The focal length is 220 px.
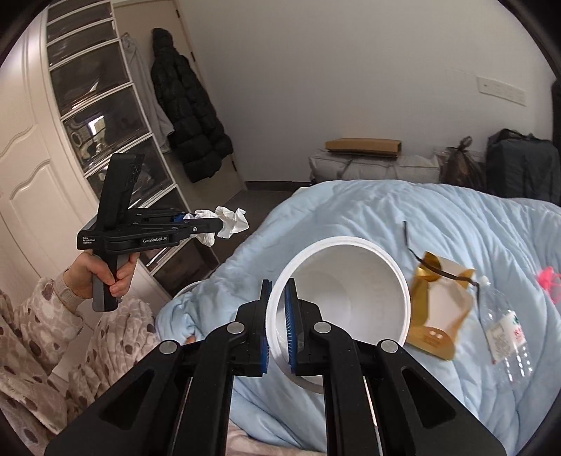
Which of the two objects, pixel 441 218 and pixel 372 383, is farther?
pixel 441 218

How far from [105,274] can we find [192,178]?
1331 mm

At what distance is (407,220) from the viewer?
0.34m

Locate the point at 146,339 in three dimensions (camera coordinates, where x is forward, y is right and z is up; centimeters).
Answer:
(34.2, -26.2, -21.0)

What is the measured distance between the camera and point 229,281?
0.47 m

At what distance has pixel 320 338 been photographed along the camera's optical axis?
74 millimetres

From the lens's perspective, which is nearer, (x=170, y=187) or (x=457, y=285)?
(x=457, y=285)

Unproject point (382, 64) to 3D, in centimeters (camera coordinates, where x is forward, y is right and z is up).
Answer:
(77.1, 56.8, 91.1)

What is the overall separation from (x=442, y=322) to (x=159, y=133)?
60.72 inches

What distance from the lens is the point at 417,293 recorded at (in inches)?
9.47

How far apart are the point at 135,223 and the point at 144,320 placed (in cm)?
28.3

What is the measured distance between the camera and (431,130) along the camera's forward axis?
0.85 meters

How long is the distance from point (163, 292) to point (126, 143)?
73.5cm

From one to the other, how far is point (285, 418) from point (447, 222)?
0.42 meters

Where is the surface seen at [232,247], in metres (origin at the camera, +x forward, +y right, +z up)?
(1.408, -0.285, -0.081)

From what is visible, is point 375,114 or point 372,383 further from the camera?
point 375,114

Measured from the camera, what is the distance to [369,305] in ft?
0.45

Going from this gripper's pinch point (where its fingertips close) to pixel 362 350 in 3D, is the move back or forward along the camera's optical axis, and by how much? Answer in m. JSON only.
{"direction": "back", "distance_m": 0.056}

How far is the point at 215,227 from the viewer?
0.27 m

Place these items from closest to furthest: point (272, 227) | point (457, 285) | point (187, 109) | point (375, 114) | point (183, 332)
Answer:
1. point (457, 285)
2. point (183, 332)
3. point (272, 227)
4. point (375, 114)
5. point (187, 109)

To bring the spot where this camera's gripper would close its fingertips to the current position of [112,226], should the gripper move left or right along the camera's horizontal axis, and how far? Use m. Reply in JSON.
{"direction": "left", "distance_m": 0.174}

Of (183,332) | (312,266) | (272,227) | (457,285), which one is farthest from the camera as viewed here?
(272,227)

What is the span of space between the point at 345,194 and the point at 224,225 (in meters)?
0.37

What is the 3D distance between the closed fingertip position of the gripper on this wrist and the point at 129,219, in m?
0.21

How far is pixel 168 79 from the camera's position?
3.285ft

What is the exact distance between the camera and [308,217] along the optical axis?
1.795ft

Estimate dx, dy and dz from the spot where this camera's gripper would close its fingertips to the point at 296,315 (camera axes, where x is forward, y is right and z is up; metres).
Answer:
(-0.039, 0.008, 0.001)
